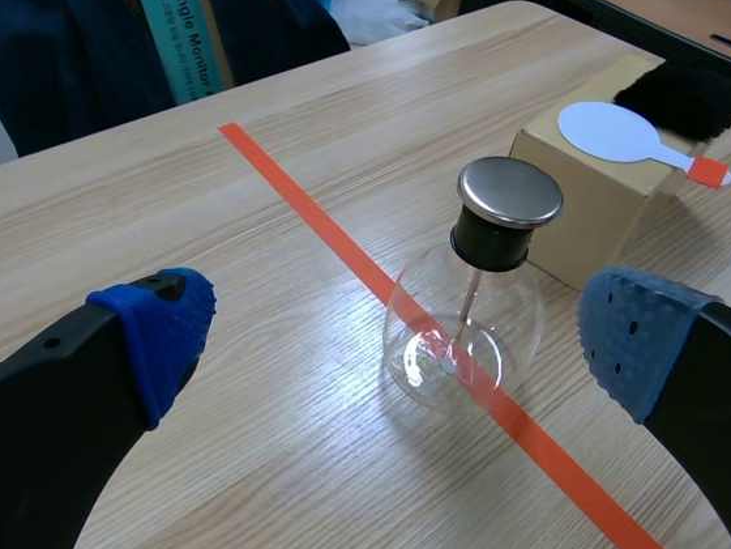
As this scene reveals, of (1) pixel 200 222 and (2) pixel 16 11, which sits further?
(2) pixel 16 11

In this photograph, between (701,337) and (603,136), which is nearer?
(701,337)

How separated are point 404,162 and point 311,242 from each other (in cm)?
13.7

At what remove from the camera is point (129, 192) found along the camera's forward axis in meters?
0.453

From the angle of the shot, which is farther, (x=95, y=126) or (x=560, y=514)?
(x=95, y=126)

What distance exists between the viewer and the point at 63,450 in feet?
0.245

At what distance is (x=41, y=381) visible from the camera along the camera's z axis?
69mm

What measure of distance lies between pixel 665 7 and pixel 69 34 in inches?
31.26

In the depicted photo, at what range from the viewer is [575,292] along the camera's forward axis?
39.9cm

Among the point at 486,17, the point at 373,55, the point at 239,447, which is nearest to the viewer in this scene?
the point at 239,447

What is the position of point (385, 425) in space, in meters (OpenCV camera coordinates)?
(0.013, 0.095, 0.323)

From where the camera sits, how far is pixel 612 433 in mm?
326

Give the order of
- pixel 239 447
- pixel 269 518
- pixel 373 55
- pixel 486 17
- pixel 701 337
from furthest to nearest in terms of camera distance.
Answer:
pixel 486 17 > pixel 373 55 > pixel 239 447 > pixel 269 518 > pixel 701 337

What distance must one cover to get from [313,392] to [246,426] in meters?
0.047

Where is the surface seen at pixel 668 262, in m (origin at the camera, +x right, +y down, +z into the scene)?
(0.250, -0.010, 0.425)

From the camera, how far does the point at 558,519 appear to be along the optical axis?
291mm

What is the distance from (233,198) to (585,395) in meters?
0.322

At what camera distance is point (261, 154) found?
1.625 ft

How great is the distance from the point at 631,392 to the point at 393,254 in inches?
12.86

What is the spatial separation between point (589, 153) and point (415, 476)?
0.236 m

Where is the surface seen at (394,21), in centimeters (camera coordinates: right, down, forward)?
(11.8, -102.4, 206.2)

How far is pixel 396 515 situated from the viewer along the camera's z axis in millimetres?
289

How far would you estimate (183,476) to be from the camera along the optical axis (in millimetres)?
298
